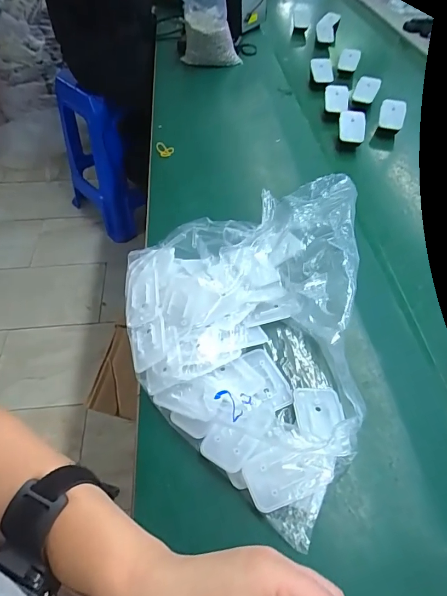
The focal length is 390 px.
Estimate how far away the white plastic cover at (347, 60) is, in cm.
84.1
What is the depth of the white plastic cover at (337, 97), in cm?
71.8
